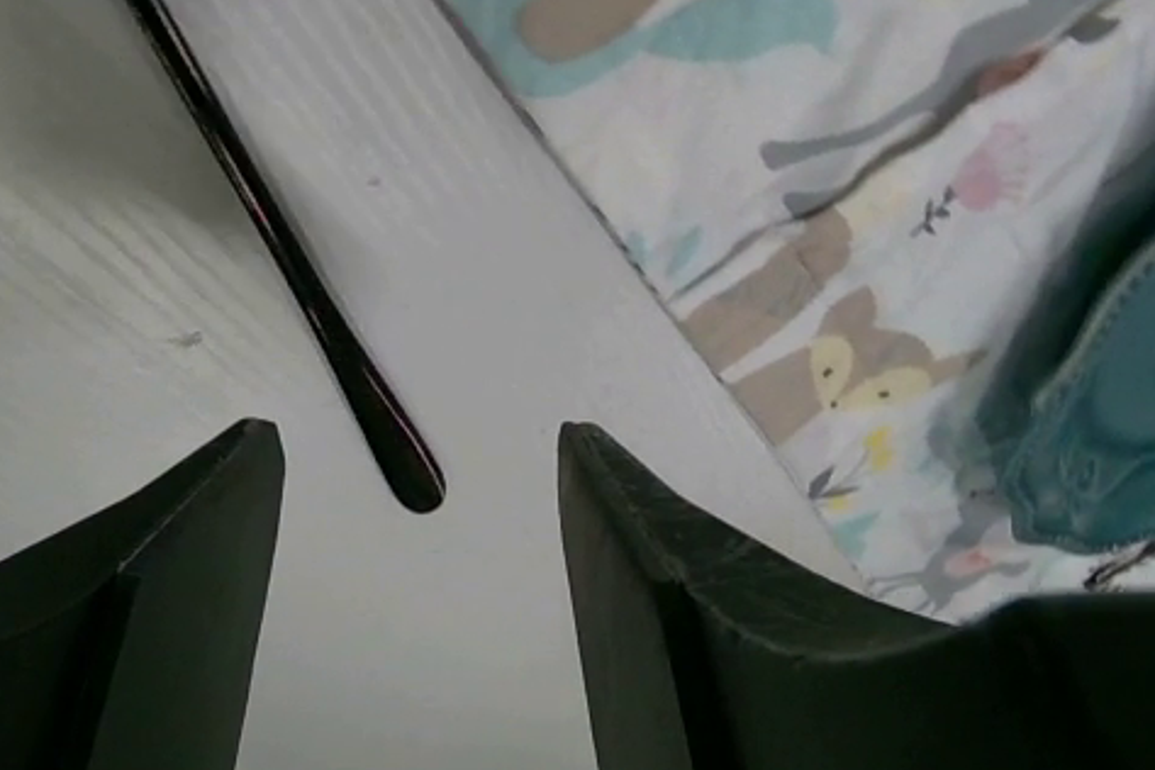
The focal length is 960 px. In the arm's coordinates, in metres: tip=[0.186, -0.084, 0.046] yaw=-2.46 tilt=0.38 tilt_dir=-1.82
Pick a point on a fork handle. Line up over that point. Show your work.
Fork handle: pixel (403, 454)
Where the gripper would land: (355, 299)
Error right in the image ≈ 0.008 m
Error up in the image ≈ -0.045 m
Image right, in the arm's axes = (cos(yaw), sin(yaw)) = (cos(-2.46), sin(-2.46)) = (-0.777, -0.630)
Image up, in the arm's axes = (-sin(yaw), cos(yaw)) = (0.630, -0.777)
Move = error right · image right + error up · image up = 0.008 · (-0.777, -0.630) + (-0.045) · (0.630, -0.777) = (-0.035, 0.030) m
New position = tip + move = (0.186, -0.084) + (-0.035, 0.030) = (0.151, -0.054) m
Distance to move = √((-0.035)² + 0.030²) = 0.046 m
Lined up to begin with (within 0.02 m)? 0.046 ≥ 0.02, so no
